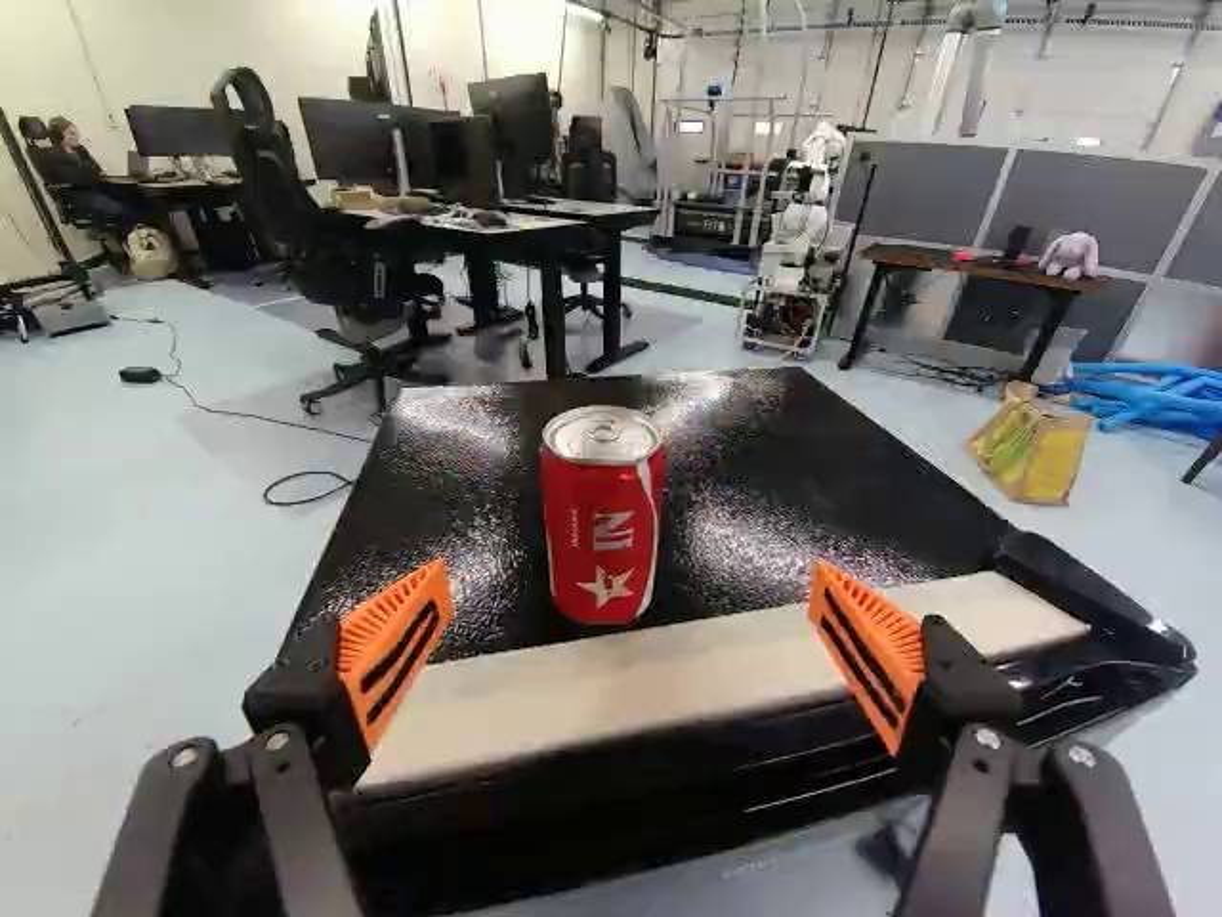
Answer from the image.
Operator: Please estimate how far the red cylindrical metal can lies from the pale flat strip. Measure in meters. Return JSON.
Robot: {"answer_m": 0.075}
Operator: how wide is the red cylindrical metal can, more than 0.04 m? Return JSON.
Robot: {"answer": true}
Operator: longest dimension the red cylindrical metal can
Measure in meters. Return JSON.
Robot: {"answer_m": 0.115}
